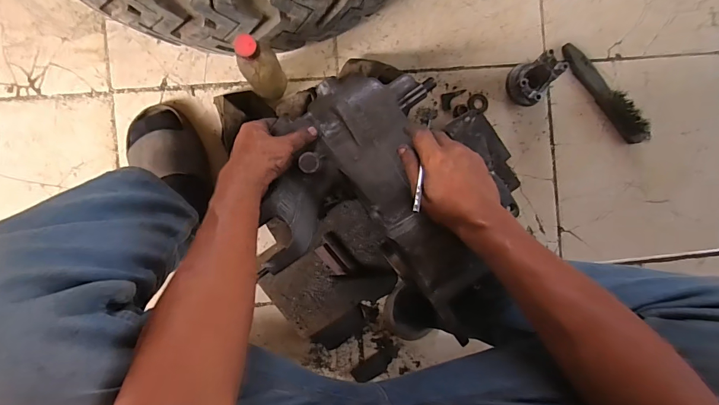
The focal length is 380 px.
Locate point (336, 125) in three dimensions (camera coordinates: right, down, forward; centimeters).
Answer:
(-3.1, -10.5, 51.6)

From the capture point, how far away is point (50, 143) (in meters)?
0.659

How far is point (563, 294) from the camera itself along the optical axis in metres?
0.350

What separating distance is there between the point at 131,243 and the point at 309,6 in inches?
14.87

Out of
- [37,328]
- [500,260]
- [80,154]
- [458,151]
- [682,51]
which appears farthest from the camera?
[682,51]

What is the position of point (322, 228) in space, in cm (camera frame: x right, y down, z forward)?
(-6.3, 4.4, 64.4)

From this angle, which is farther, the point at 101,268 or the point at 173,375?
the point at 101,268

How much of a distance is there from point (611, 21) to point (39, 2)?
1.059 m

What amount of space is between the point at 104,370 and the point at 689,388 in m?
0.420

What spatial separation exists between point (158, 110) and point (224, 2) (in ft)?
0.800

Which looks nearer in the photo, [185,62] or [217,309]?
[217,309]

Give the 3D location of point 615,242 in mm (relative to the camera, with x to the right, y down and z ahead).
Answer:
(530, 83, 787)

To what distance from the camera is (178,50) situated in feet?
2.211

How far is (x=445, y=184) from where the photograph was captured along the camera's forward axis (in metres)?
0.424

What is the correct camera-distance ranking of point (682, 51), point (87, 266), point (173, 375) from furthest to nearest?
point (682, 51), point (87, 266), point (173, 375)

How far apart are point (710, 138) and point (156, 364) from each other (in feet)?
3.568

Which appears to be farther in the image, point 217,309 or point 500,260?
point 500,260

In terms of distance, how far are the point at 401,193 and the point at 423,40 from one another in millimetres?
383

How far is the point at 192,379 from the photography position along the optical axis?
25.9 centimetres

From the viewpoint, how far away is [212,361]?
274mm

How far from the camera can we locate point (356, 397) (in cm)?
41.7

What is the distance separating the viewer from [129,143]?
639mm

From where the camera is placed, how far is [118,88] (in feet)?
2.196
